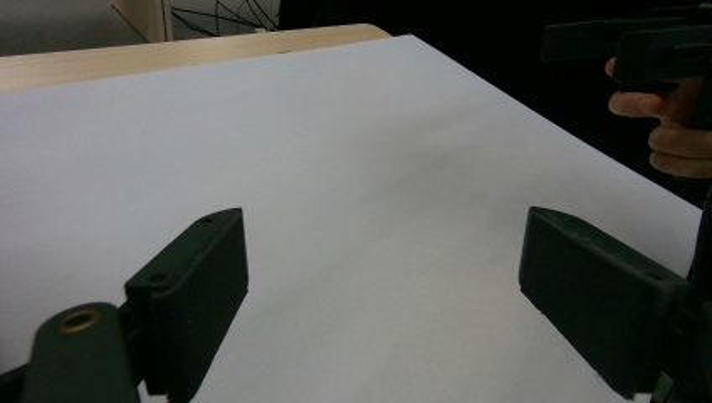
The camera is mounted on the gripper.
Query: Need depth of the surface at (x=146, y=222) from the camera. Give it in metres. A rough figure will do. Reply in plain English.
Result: The distance between the lens and the surface at (x=146, y=222) is 0.25 metres.
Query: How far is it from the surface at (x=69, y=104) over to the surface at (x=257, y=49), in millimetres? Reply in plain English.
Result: The vector from the surface at (x=69, y=104) to the surface at (x=257, y=49) has a length of 263 millimetres.
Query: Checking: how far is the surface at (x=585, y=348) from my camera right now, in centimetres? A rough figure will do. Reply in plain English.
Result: In this image, the depth of the surface at (x=585, y=348) is roughly 8 centimetres.
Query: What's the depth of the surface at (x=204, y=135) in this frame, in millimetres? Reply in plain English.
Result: The camera sees the surface at (x=204, y=135) at a depth of 332 millimetres.
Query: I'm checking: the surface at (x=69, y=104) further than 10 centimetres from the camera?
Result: yep
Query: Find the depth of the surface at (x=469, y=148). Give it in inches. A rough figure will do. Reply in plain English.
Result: The depth of the surface at (x=469, y=148) is 17 inches.
